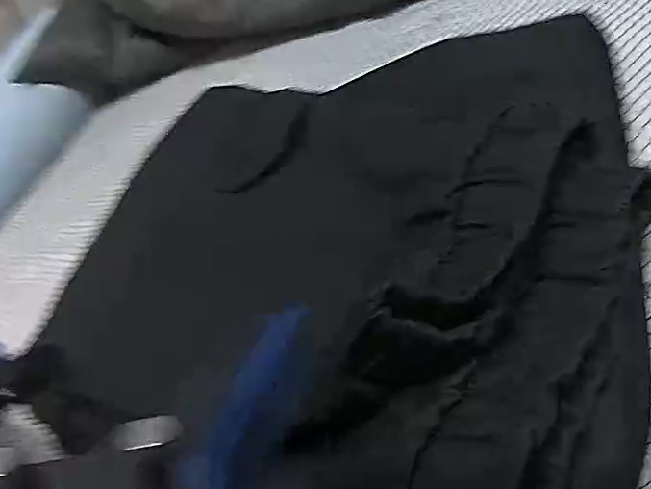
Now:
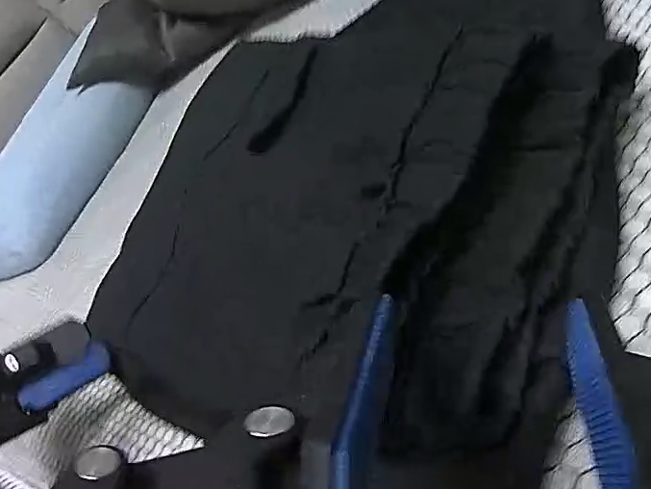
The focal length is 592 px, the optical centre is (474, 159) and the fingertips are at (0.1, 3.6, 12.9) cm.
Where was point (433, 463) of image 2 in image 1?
out of view
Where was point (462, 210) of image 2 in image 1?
[492, 315]
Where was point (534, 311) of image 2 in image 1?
[567, 440]
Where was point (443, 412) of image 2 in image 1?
out of view
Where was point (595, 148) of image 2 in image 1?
[626, 275]
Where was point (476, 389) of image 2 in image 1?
out of view
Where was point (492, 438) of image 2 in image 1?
out of view
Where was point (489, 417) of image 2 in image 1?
out of view
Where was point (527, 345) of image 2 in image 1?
[561, 476]
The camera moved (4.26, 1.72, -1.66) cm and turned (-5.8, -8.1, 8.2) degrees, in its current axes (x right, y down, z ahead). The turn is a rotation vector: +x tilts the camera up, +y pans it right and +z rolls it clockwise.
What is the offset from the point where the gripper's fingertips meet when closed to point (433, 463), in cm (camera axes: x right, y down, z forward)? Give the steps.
Match in image 1: out of view, so can't triangulate
Depth ≈ 15.9 cm
Right of the camera ≈ -1.2 cm
Down from the camera ≈ 9.0 cm
From the fingertips = (right, down, depth) - fingertips = (-1.2, 9.0, 15.9) - (0.1, 3.6, 12.9) = (-1.3, 5.4, 3.0) cm
Would the fingertips close on that exact spot? no
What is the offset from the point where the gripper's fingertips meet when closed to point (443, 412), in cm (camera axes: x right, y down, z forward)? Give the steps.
Match in image 1: out of view, so can't triangulate
Depth ≈ 15.8 cm
Right of the camera ≈ -0.9 cm
Down from the camera ≈ 7.2 cm
From the fingertips = (right, down, depth) - fingertips = (-0.9, 7.2, 15.8) - (0.1, 3.6, 12.9) = (-1.0, 3.6, 2.9) cm
Would the fingertips close on that exact spot? no
